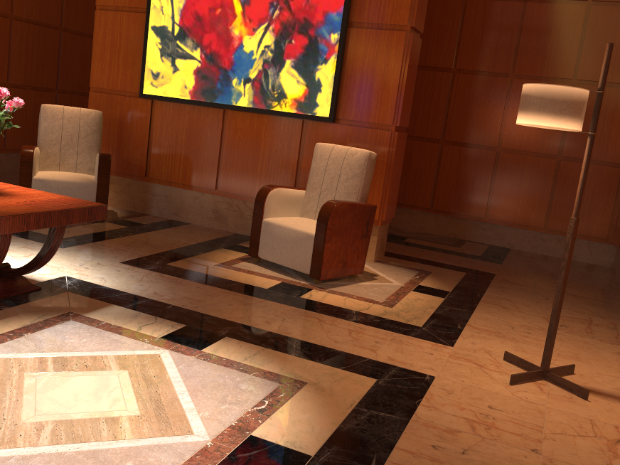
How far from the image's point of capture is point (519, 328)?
4.06 metres

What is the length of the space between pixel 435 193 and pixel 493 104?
116cm

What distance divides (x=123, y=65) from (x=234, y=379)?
434cm

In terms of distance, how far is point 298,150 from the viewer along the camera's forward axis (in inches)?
217

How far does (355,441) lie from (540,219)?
5213 millimetres

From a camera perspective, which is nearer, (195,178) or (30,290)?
(30,290)

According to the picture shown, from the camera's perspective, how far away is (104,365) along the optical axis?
268cm

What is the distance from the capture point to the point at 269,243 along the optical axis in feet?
15.4

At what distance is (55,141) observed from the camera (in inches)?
223

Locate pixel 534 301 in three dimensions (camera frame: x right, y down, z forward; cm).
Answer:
(169, 52, 480)

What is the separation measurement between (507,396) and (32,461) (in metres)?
2.03

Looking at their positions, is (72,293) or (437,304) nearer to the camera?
(72,293)

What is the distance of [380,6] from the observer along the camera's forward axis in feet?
16.7

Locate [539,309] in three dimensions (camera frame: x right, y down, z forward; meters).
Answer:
(1.65, 0.56, 4.59)

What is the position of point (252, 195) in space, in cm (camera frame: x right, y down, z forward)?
(-52, -34, 574)

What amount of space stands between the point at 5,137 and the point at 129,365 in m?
6.02

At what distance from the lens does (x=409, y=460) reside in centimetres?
225

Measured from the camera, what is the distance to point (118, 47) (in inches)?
240

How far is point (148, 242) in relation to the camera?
5054 mm

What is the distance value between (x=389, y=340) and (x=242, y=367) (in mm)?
970

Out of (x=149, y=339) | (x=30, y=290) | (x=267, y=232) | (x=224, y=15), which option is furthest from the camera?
(x=224, y=15)

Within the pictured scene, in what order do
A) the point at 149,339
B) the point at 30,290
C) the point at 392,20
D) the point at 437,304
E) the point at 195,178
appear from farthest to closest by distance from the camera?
the point at 195,178
the point at 392,20
the point at 437,304
the point at 30,290
the point at 149,339

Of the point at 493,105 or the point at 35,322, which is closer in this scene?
the point at 35,322
